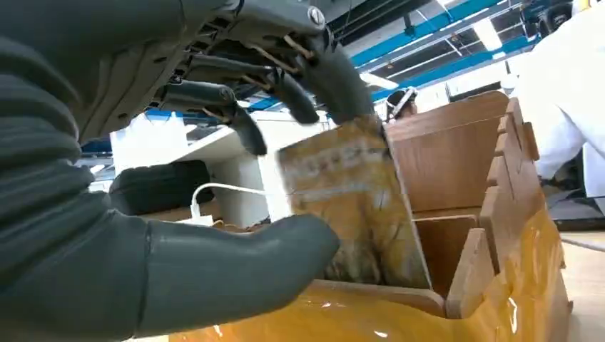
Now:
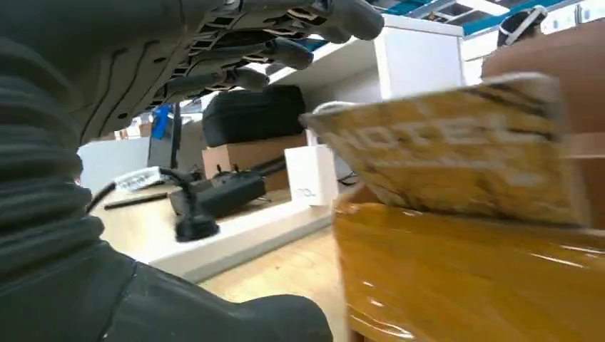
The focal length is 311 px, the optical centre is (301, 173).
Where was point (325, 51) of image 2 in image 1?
[216, 134]
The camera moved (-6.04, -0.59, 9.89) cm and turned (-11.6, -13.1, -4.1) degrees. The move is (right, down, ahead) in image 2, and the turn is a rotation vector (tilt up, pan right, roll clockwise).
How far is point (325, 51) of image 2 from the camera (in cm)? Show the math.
In image 1: (216, 134)
Lens distortion: small
Without the rotation = (216, 134) rotated by (11.6, 13.1, 4.1) degrees = (292, 66)
Disparity in x = 292 - 325 = -33 px
Pixels from centre = 292 - 301 = -9 px
Depth = (focal length * move right - pixels from centre * move ahead) / disparity = (311 * (-6.04) - (-9) * 9.89) / (-33) = (-1878.44 - (-89.01)) / (-33) = -1789.43 / (-33) = 54.2 cm
